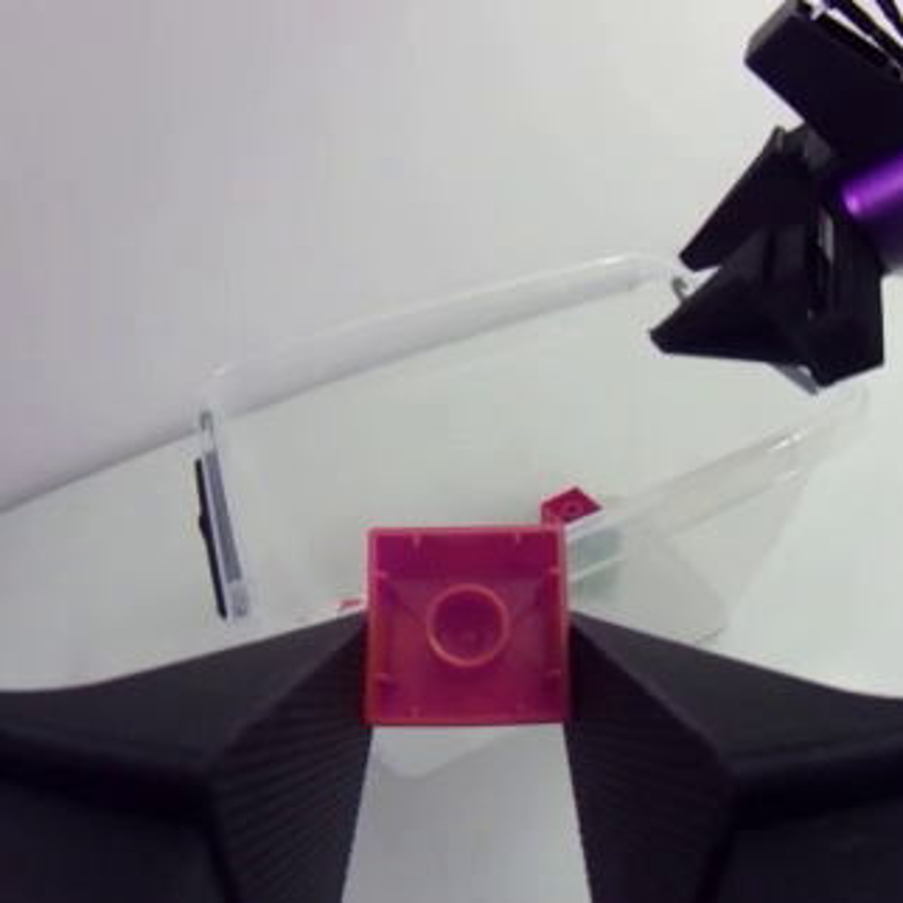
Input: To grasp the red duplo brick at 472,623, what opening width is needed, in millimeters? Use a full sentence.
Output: The span of the red duplo brick at 472,623 from edge to edge is 32 millimeters.
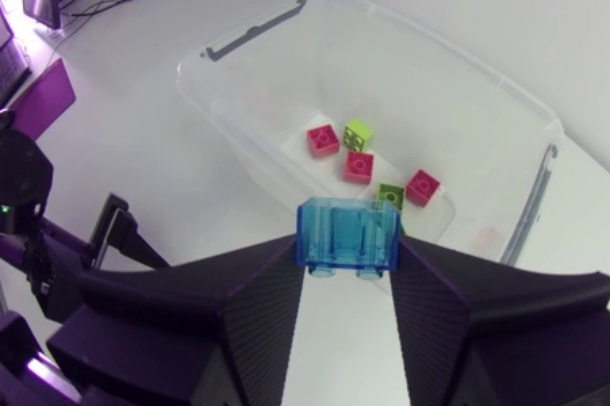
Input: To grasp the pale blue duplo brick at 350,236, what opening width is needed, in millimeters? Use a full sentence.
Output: The span of the pale blue duplo brick at 350,236 from edge to edge is 22 millimeters.
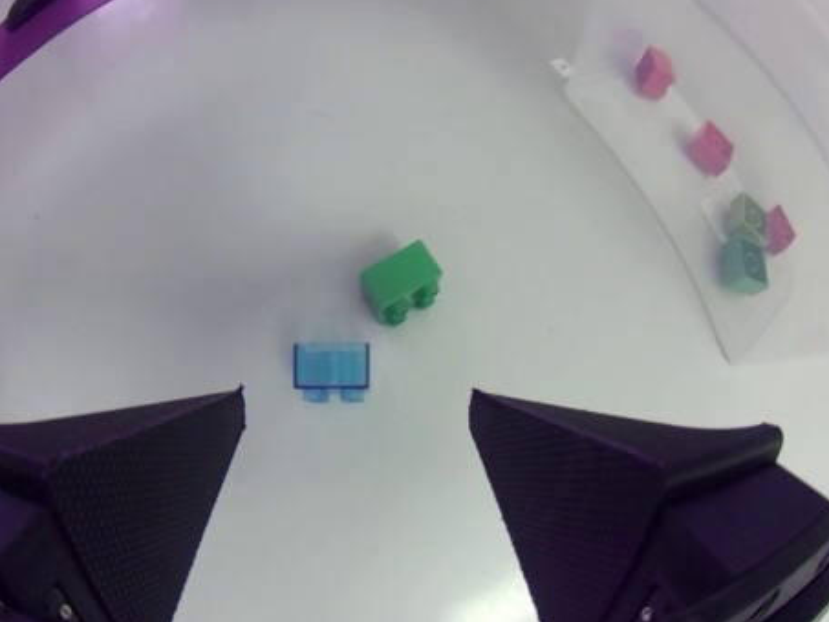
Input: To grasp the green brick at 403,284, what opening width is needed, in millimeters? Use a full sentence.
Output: The span of the green brick at 403,284 from edge to edge is 35 millimeters.
